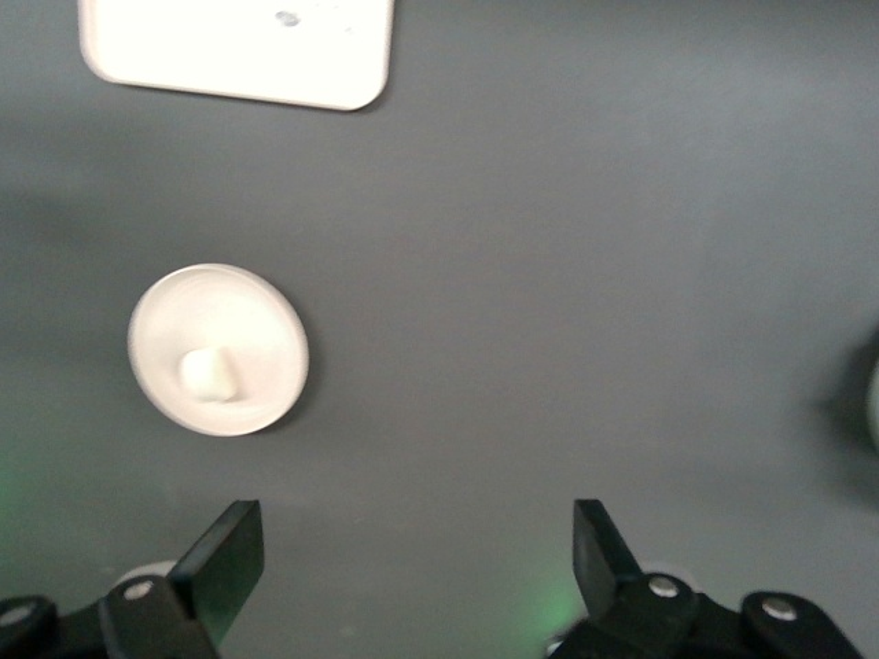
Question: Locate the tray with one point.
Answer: (235, 50)

